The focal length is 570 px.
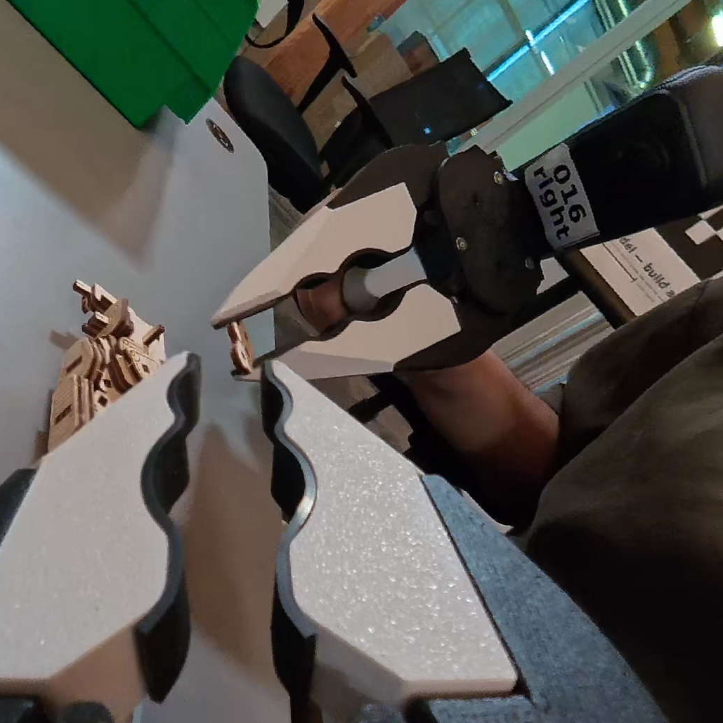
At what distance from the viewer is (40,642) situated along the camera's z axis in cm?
5.7

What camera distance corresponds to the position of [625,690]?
0.223ft

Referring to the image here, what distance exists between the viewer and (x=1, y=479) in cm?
13.7

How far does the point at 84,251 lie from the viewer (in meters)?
0.232

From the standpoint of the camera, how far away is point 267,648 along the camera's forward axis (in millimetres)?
194

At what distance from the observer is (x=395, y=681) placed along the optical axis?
63mm

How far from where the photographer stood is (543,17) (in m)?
5.614

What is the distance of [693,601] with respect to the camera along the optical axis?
0.809 feet

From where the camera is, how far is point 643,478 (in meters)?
0.303
